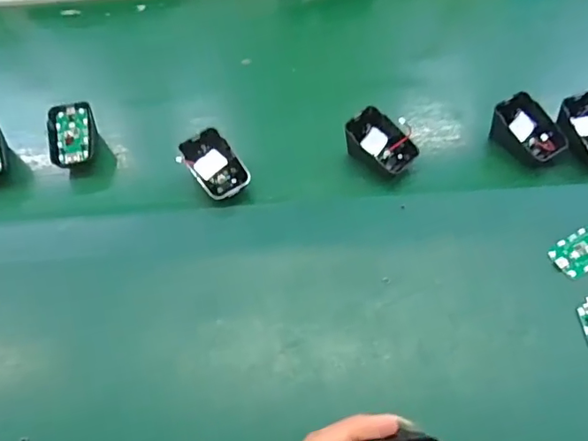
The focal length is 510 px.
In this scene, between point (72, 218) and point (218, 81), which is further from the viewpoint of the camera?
point (218, 81)

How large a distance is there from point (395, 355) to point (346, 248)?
3.96 inches

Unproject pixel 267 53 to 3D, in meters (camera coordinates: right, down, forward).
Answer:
(-0.040, -0.255, 0.784)

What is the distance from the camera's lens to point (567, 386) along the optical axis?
0.364m

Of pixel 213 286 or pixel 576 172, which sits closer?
pixel 213 286

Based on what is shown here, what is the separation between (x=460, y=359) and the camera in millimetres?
376

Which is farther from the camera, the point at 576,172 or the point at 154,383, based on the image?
the point at 576,172

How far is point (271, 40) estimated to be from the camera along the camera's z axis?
776 mm

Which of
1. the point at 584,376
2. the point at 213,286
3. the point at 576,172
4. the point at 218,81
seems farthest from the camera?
the point at 218,81

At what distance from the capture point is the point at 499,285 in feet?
1.316

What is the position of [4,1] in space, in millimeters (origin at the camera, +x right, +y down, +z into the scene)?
(-413, -312, 742)

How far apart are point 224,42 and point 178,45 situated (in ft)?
0.221

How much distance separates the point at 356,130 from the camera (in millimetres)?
485

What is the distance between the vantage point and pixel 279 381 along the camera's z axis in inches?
14.94

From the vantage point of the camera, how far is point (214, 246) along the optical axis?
1.495ft

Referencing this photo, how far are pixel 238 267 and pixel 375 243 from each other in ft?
0.393

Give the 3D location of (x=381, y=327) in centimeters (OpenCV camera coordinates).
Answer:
(6.8, 8.4, 39.2)

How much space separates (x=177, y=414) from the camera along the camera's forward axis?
1.246ft

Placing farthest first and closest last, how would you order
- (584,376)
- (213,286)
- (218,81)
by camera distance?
(218,81) → (213,286) → (584,376)

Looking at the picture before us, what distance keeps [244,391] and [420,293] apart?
157 mm

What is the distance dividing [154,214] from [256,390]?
0.672 ft

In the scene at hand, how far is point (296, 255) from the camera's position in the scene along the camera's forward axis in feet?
1.438

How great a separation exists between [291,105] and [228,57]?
12.5 centimetres
